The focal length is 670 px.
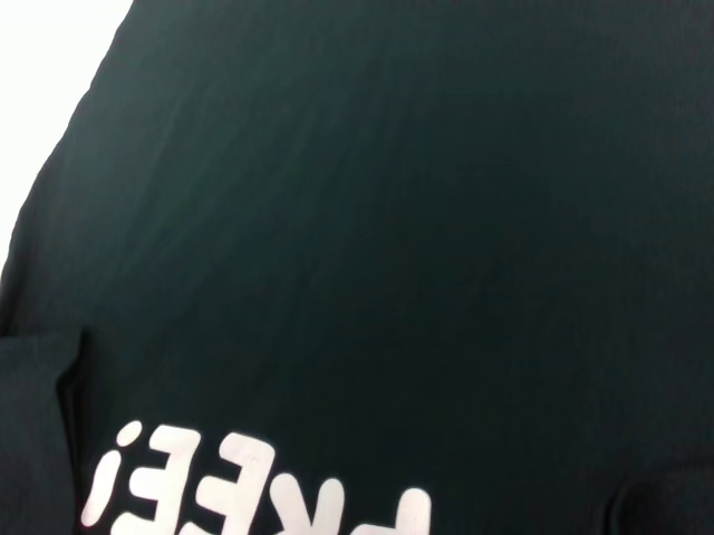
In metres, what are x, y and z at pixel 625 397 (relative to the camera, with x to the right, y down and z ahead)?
(0.091, 0.045, 0.238)

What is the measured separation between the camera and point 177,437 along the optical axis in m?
0.318

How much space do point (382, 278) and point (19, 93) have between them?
0.430 meters

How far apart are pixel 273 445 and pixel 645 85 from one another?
0.225 metres

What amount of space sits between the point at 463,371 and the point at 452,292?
3.7 centimetres

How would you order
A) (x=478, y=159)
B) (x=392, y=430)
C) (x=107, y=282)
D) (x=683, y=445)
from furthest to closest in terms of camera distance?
1. (x=107, y=282)
2. (x=478, y=159)
3. (x=392, y=430)
4. (x=683, y=445)

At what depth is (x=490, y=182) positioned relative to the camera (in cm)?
30.9

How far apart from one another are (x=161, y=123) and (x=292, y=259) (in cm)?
17.9

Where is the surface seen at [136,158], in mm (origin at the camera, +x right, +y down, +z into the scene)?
(-150, -73, 449)

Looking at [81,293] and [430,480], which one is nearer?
[430,480]

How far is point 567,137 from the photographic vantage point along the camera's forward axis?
30.3 centimetres

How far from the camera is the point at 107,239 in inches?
16.52

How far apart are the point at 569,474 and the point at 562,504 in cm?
1.0

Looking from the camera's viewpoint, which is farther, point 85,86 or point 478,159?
point 85,86

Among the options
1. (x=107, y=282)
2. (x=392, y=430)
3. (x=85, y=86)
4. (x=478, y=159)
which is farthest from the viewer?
(x=85, y=86)

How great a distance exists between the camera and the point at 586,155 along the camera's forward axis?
0.294 m

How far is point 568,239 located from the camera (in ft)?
0.911

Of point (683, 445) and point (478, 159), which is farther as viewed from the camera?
point (478, 159)

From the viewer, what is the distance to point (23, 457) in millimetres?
355

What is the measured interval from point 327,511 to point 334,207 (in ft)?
0.490

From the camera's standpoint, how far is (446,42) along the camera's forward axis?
1.211 feet

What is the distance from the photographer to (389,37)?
0.393 m

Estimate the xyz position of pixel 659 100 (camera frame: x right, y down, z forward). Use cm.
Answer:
(12.6, -7.2, 29.1)
